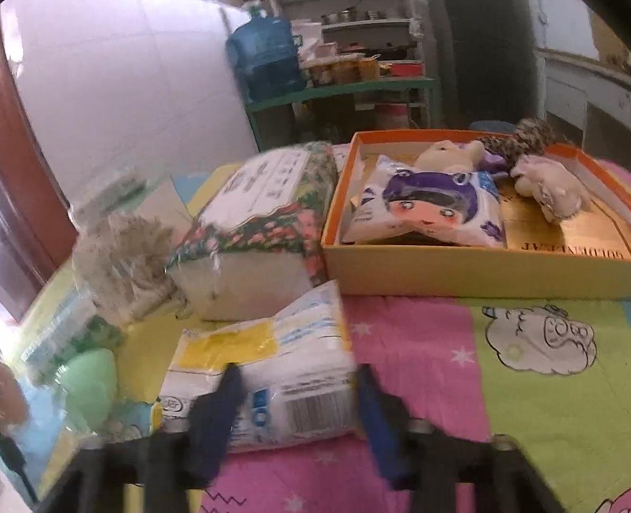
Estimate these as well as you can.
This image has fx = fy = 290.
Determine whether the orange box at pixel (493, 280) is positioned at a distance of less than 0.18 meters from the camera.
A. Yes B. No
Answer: A.
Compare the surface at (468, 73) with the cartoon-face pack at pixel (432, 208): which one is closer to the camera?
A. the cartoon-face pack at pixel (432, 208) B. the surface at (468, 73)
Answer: A.
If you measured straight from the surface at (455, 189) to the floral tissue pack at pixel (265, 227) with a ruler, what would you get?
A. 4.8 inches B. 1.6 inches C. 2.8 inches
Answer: A.
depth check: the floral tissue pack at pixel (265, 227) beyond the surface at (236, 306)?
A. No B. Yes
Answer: A.
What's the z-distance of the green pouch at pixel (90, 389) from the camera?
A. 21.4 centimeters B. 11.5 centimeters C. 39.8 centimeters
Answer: B.
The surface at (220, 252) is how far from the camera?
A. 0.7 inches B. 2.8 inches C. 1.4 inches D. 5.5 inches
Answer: D.
